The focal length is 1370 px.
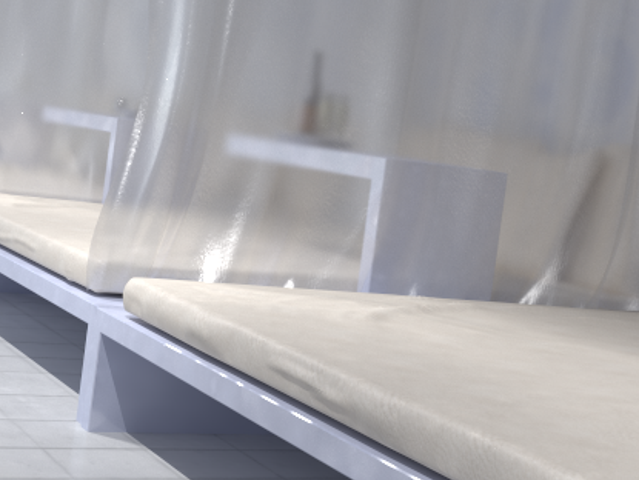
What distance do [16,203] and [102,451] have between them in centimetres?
182

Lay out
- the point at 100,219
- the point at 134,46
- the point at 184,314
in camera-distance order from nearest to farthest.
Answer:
1. the point at 184,314
2. the point at 100,219
3. the point at 134,46

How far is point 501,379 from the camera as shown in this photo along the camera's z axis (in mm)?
2442

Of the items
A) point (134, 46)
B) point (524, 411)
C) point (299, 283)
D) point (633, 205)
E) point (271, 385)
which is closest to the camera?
point (524, 411)

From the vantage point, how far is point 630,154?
13.3 ft

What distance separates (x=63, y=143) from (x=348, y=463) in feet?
11.7

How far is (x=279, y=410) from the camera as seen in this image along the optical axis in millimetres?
2464

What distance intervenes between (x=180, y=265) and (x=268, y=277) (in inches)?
9.9

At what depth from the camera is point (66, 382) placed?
3.88m

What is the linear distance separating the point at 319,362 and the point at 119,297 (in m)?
1.28

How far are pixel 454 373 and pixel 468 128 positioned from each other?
1507 mm

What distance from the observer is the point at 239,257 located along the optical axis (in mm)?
3484

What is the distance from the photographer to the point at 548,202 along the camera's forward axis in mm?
4013

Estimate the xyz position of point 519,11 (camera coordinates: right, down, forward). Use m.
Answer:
(0.56, -0.64, 3.82)

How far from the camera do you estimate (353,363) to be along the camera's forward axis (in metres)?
2.41

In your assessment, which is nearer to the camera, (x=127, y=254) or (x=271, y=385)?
(x=271, y=385)

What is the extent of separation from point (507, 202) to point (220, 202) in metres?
0.88

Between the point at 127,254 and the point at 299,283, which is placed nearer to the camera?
the point at 127,254

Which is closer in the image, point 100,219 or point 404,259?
point 100,219

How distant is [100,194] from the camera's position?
5.61 metres

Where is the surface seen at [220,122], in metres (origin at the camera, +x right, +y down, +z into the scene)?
(-0.25, -0.30, 3.47)

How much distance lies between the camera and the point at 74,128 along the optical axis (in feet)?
18.3

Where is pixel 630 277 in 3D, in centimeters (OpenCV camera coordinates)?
(95, 11, 420)
